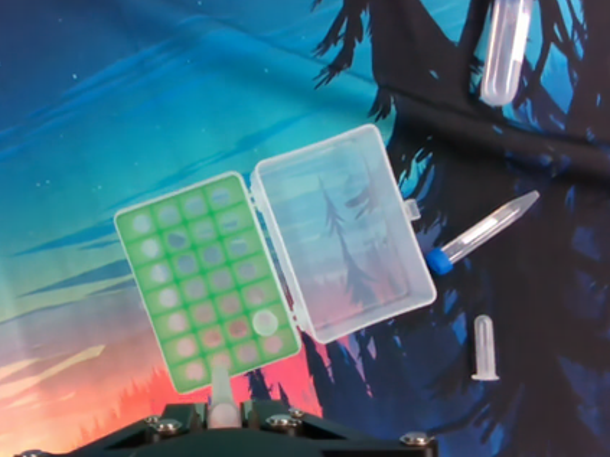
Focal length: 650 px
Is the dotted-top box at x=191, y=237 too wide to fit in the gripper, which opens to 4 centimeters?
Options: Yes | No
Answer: Yes
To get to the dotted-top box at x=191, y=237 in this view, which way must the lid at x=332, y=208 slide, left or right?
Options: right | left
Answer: left
